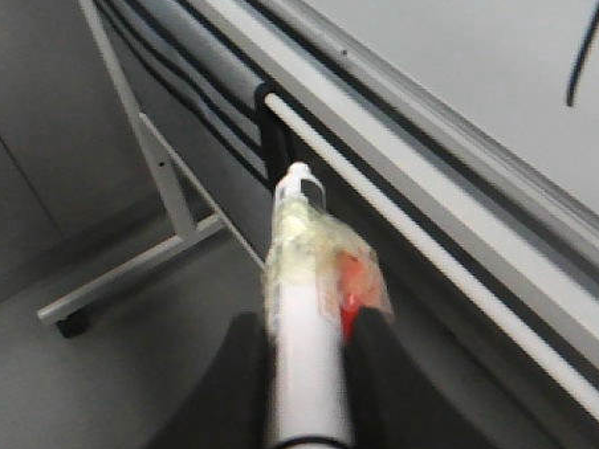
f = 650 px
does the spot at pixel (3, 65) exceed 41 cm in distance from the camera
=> yes
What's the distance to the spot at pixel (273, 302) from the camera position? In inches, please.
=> Roughly 4.5 in.
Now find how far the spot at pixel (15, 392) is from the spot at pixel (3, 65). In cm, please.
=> Best guess: 60.2 cm.
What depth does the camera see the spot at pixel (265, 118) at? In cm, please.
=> Estimated at 48.0 cm.
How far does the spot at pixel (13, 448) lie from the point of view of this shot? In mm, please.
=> The camera is 1126 mm from the spot at pixel (13, 448).
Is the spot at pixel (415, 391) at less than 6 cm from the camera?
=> no
